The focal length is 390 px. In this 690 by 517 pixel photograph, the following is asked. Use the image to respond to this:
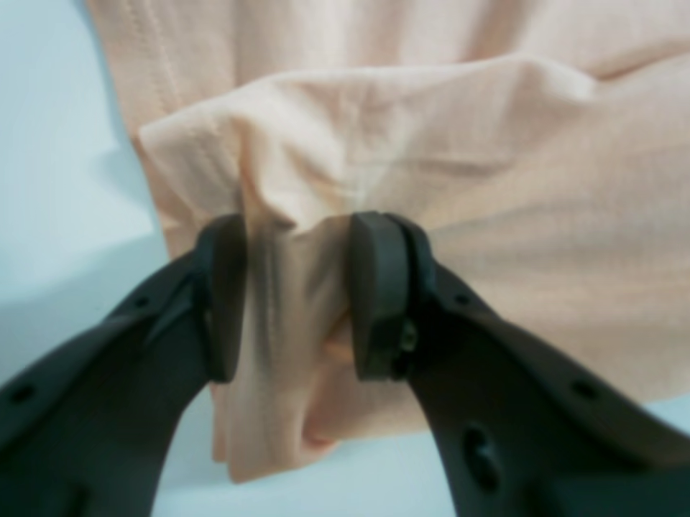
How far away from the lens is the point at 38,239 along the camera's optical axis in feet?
0.436

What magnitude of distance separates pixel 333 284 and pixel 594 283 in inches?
3.20

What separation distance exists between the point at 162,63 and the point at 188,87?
0.010 metres

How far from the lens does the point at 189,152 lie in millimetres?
109

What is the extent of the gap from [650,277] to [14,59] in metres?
0.216

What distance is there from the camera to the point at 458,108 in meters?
0.113

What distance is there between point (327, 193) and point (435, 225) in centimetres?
3.4

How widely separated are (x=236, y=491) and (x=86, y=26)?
0.174 meters

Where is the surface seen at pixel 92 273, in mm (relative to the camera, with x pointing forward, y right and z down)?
(134, -92, 6)

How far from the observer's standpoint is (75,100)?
0.122m

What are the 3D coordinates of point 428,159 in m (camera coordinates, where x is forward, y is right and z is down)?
(0.117, 0.024, -0.029)

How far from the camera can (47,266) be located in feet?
0.443

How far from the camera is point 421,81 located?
0.366ft

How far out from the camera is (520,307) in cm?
12.8

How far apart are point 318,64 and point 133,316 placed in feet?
0.279

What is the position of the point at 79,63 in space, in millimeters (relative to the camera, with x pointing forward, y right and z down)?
(119, -86, -64)

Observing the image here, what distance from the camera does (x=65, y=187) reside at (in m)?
0.128

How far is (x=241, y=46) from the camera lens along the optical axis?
0.111 metres
